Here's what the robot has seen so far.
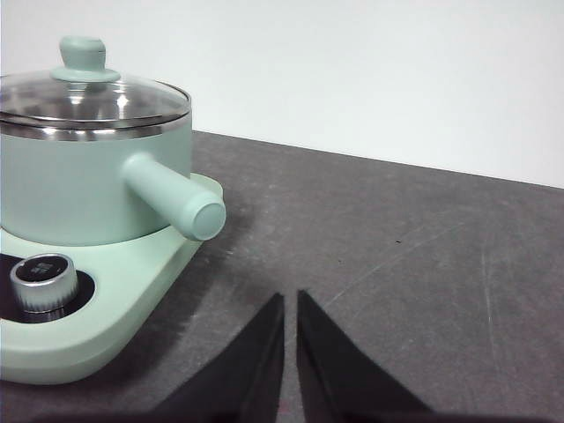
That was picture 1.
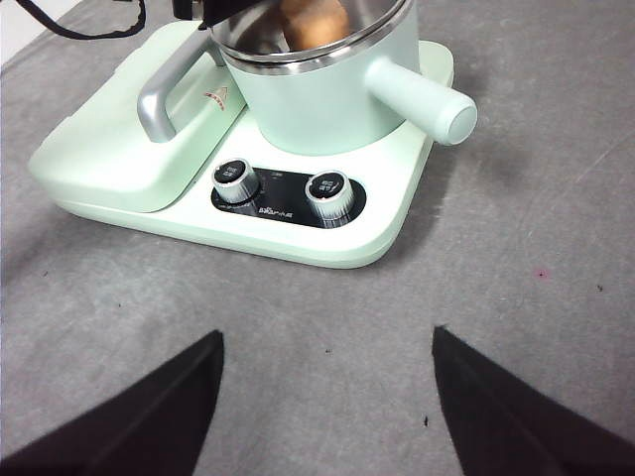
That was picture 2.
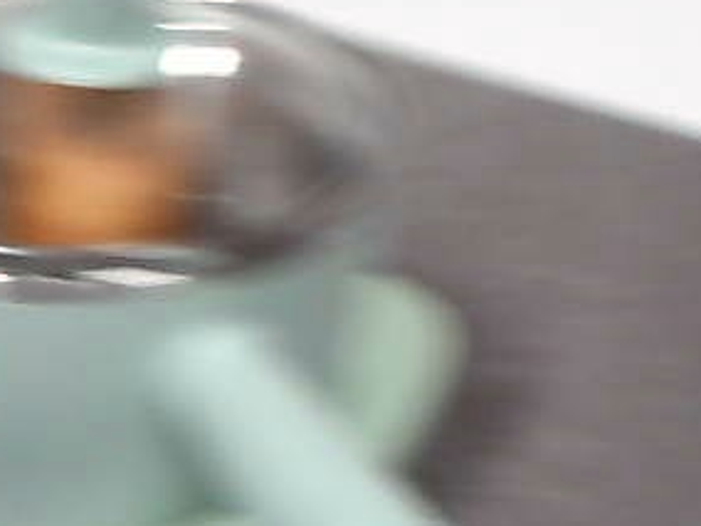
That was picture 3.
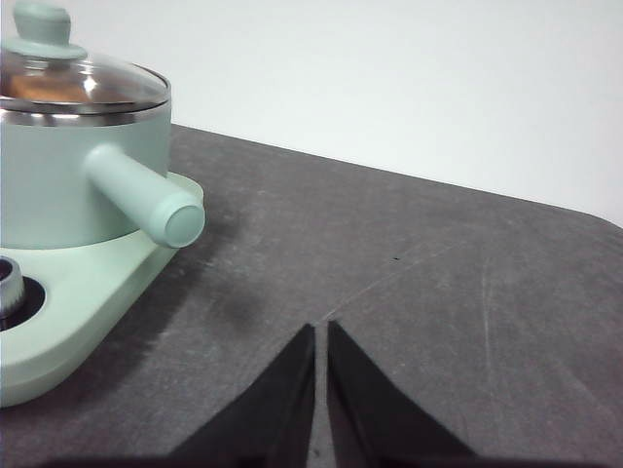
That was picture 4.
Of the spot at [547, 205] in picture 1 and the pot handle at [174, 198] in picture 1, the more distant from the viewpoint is the spot at [547, 205] in picture 1.
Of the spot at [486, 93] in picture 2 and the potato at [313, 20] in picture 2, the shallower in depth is the potato at [313, 20] in picture 2.
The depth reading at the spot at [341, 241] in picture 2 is 12.4 inches.
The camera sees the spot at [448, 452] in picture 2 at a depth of 10.5 inches.
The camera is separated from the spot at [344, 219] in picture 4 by 20.9 inches.
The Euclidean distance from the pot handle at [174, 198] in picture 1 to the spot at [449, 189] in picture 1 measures 19.9 inches.
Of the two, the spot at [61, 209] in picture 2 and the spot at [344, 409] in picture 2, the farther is the spot at [61, 209] in picture 2.
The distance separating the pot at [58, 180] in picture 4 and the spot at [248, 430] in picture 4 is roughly 9.6 inches.
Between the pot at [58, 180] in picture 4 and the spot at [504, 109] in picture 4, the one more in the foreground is the pot at [58, 180] in picture 4.
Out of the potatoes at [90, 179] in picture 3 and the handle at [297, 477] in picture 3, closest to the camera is the handle.
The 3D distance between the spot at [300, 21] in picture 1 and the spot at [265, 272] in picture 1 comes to 18.0 inches.
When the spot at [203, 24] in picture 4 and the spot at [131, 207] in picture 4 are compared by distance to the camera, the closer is the spot at [131, 207] in picture 4.
